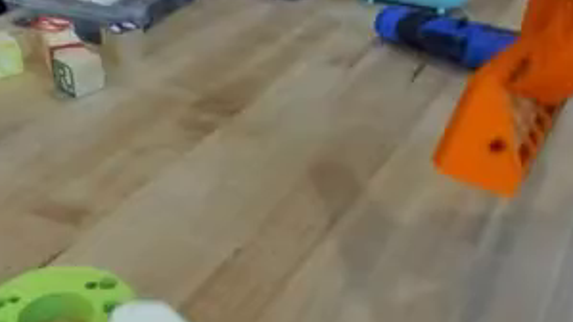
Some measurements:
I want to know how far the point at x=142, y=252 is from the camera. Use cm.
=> ~43.8 centimetres
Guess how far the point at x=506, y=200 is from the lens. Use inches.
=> ~20.0 inches
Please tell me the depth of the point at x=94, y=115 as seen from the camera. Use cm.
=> ~58.2 centimetres
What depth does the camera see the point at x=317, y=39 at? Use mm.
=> ~740 millimetres
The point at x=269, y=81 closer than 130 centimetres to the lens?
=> Yes
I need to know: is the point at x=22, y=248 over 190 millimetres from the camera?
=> Yes
